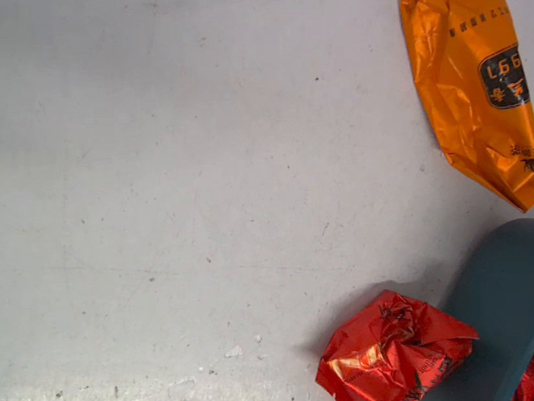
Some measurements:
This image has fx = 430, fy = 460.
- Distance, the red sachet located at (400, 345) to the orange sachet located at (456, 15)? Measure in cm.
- 15.6 cm
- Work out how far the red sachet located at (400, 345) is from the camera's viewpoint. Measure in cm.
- 23.1 cm
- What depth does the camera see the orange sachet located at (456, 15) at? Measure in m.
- 0.209 m
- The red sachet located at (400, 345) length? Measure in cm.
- 7.4 cm
